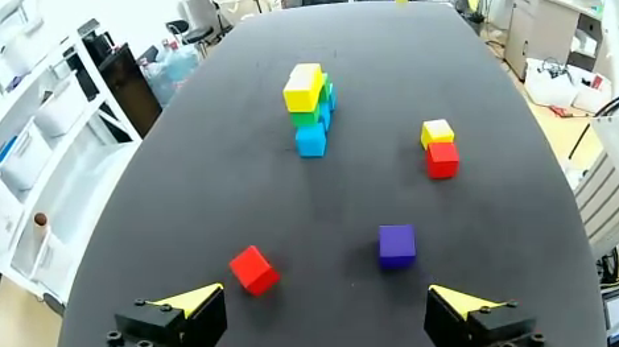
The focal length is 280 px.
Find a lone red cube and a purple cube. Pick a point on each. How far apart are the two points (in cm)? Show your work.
Lone red cube: at (255, 268), depth ~ 23.6 cm
Purple cube: at (397, 246), depth ~ 23.1 cm
Gap in the image plane ~ 12.7 cm
Depth gap = 23.6 - 23.1 = 0.5 cm
Straight-line distance = sqrt(gap in the image plane**2 + depth gap**2) = sqrt(12.7**2 + 0.5**2) = 12.7 cm
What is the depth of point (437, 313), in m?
0.089
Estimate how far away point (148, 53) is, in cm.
185.5
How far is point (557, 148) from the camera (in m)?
1.224
